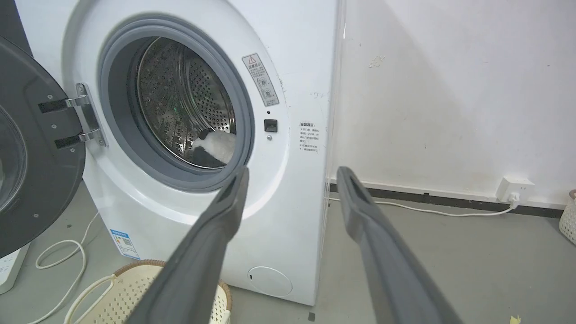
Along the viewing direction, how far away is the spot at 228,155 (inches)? 24.1 inches, roughly.
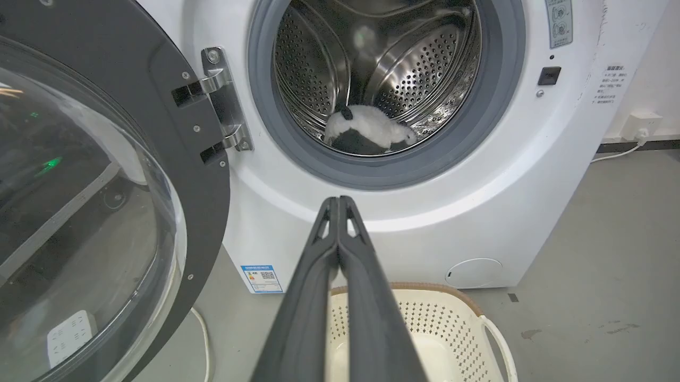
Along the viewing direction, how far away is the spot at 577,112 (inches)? 12.4 inches, roughly.
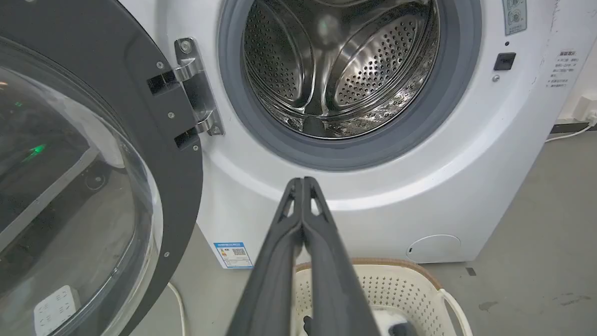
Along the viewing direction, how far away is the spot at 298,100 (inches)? 20.5 inches, roughly.
